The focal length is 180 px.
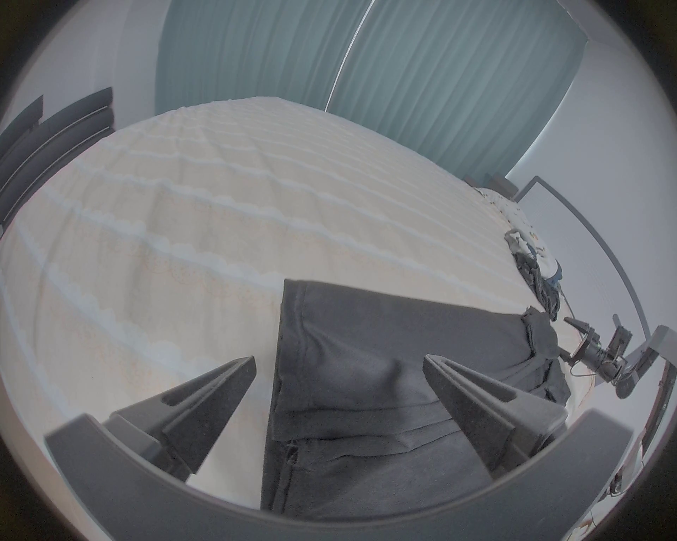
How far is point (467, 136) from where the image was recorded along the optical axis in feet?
3.478

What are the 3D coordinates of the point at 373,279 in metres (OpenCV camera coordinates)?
(0.036, 0.009, 0.182)

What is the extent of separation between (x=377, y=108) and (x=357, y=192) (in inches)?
50.57

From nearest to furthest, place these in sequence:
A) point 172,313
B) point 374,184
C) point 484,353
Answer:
point 172,313, point 484,353, point 374,184

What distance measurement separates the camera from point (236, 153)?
238 mm

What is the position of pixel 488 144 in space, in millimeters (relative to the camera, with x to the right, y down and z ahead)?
(1258, -1058, 1060)

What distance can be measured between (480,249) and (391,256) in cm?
31.9

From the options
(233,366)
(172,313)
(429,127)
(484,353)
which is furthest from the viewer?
(429,127)

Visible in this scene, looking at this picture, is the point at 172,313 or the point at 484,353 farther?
the point at 484,353

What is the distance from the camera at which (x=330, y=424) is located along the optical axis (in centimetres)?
8.8

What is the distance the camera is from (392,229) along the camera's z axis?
25.3cm

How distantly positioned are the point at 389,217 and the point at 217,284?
0.244m

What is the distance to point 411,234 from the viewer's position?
10.50 inches

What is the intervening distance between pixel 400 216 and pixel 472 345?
8.52 inches

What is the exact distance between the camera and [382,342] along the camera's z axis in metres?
0.135

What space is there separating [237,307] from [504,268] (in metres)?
0.576

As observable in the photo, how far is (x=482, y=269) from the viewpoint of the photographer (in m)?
0.309

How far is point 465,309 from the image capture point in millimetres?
202

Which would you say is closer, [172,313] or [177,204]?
[172,313]

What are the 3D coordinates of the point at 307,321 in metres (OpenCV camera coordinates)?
(-0.021, 0.036, 0.125)

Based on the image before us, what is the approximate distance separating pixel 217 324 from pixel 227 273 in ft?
0.135

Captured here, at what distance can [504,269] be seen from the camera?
0.378m

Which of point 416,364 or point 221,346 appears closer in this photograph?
point 221,346
